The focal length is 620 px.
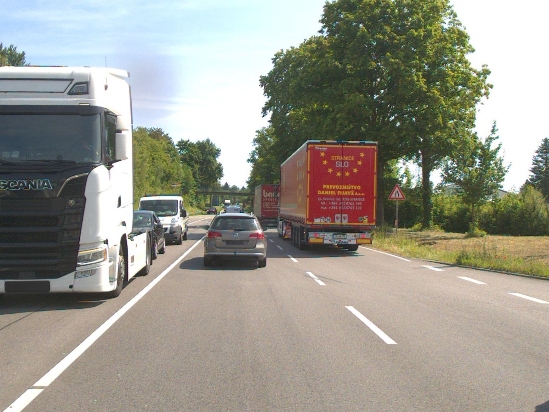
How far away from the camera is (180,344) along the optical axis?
7.08m

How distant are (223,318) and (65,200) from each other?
3037 millimetres

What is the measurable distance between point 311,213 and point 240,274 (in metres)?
7.14

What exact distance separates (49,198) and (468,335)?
6.37 metres

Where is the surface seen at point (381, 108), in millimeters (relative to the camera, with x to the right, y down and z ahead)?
(6511, -5669, 37872)

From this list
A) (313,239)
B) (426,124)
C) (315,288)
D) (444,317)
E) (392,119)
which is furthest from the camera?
(392,119)

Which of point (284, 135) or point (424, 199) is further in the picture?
point (284, 135)

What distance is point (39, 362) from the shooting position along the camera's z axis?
604 centimetres

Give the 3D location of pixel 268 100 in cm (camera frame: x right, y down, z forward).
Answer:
(-58, -1059, 6524)

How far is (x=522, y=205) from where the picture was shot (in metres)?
45.5

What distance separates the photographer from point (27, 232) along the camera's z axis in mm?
9339

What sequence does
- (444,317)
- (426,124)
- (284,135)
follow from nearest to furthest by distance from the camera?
(444,317), (426,124), (284,135)

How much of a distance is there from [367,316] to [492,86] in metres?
37.4

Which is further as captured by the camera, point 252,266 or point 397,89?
point 397,89

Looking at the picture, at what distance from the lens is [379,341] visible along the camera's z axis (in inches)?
294

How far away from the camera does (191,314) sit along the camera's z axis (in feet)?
30.4

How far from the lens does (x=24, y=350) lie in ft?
21.7

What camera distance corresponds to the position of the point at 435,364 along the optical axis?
6420 mm

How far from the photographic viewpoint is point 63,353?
21.5ft

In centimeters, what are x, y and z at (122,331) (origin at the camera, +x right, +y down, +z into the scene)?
(-194, 153, 780)

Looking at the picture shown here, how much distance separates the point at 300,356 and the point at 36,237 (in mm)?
5057

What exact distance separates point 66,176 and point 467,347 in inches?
243

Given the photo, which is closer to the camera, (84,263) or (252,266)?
(84,263)
